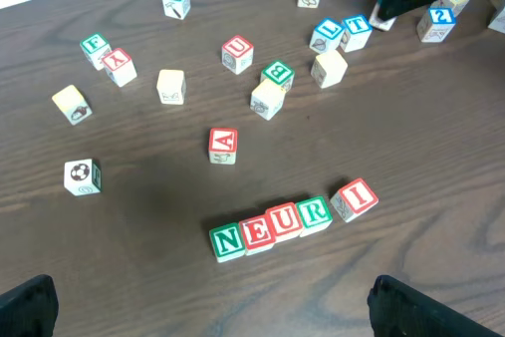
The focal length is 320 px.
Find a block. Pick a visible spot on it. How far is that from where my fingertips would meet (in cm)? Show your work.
Where the fingertips would meet: at (206, 294), depth ≈ 9.5 cm
Block: at (223, 145), depth ≈ 35.6 cm
Forward = object depth − fingertip depth = 35.6 − 9.5 = 26.1 cm
Right of the fingertips ≈ 1.6 cm
Down from the fingertips ≈ -7.2 cm
Straight-line distance = √(forward² + right² + down²) = √(26.1² + 1.6² + (-7.2)²) = 27.1 cm
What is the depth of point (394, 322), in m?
0.078
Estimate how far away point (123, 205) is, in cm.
36.5
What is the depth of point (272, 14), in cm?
47.2
